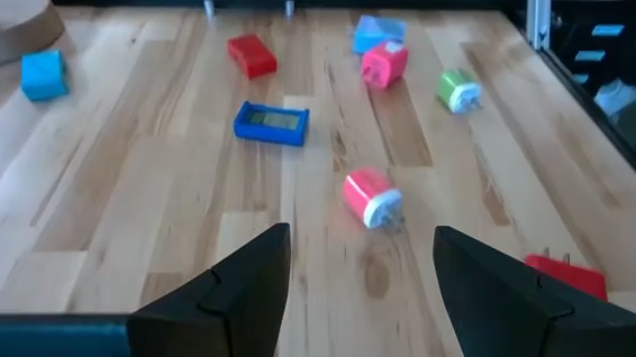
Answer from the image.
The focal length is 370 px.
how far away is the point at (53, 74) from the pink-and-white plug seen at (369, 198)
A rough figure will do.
around 0.34 meters
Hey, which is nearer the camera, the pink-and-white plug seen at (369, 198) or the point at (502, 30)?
the pink-and-white plug seen at (369, 198)
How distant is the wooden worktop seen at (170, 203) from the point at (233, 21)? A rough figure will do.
around 0.30 meters
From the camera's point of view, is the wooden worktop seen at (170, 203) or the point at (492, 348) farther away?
the wooden worktop seen at (170, 203)
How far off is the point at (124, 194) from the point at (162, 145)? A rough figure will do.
around 0.06 meters
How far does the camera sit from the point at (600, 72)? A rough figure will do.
around 0.60 meters
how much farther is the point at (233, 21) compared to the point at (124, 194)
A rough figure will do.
around 0.19 meters
